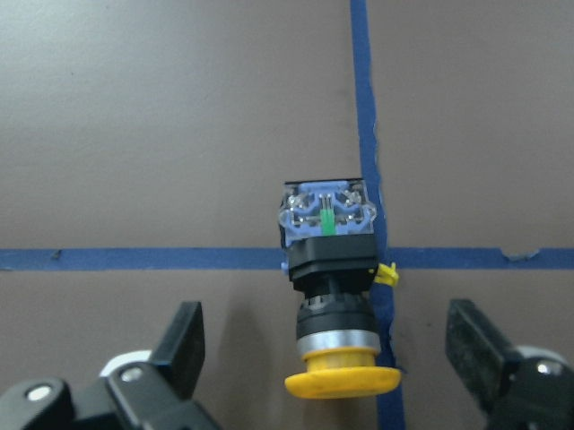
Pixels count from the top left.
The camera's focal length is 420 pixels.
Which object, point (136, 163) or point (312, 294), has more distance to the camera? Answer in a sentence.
That's point (136, 163).
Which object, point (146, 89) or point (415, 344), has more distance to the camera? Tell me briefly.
point (146, 89)
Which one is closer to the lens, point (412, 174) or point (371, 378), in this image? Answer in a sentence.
The closer one is point (371, 378).
